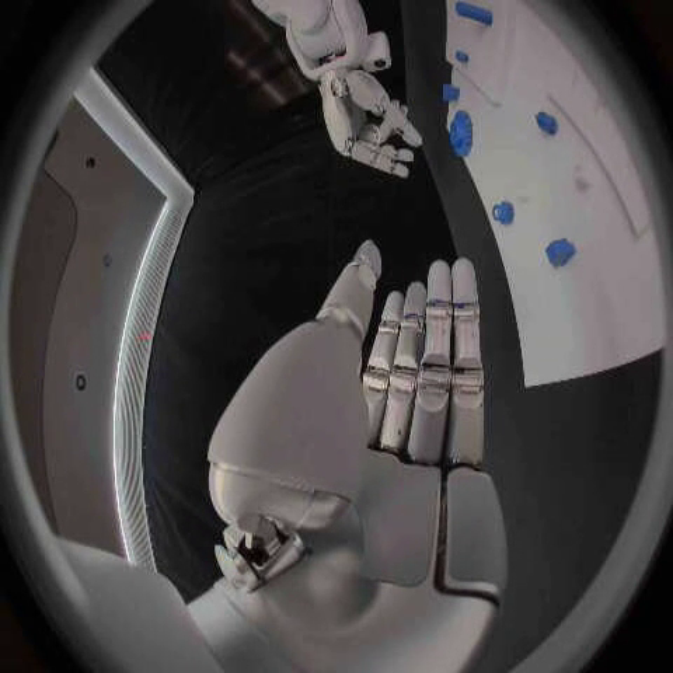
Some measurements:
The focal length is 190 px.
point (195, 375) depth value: 73 cm.
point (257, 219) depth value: 94 cm.
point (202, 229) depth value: 103 cm.
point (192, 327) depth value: 81 cm.
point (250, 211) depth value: 98 cm.
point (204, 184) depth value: 117 cm.
